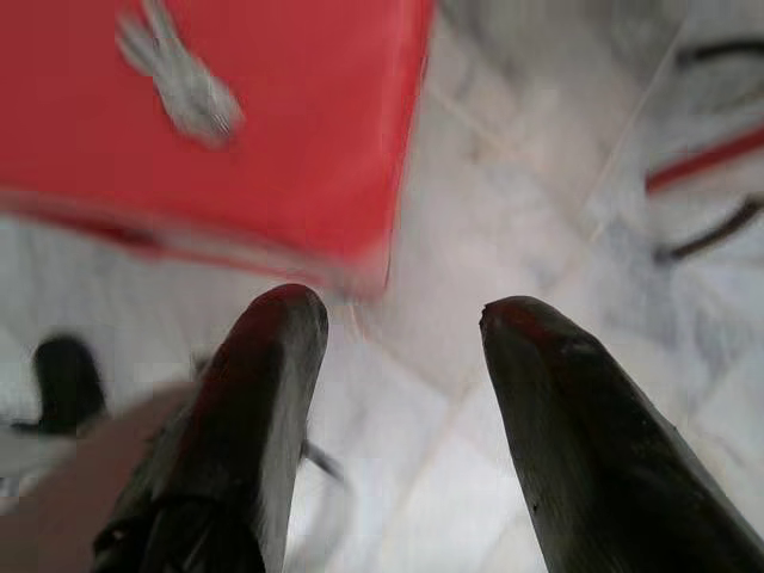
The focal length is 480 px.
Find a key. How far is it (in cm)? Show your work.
Location: (179, 79)
Edge pixels: (157, 91), (200, 59)
Apparent size = √((200 - 157)² + (91 - 59)²) = 54 px
Physical size ≈ 1.8 cm
Distance from the camera = focal length × physical size / apparent size = 480 × 1.8 / 54 = 16.0 cm
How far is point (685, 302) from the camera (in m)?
0.630
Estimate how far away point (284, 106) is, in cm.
16.7
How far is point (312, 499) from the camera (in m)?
0.641
